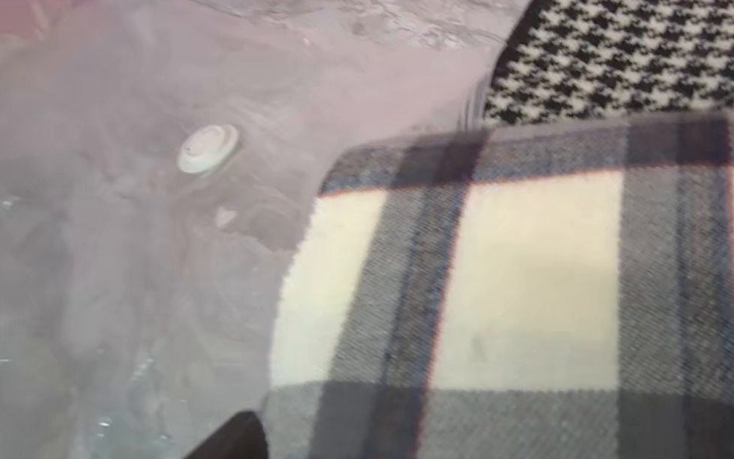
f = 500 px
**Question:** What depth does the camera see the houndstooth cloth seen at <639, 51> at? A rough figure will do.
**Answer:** About 33cm

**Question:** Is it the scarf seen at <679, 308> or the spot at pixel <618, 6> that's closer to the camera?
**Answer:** The scarf seen at <679, 308>

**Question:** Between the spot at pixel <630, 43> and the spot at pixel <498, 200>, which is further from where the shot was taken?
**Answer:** The spot at pixel <630, 43>

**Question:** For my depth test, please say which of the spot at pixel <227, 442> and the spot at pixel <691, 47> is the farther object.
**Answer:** The spot at pixel <691, 47>

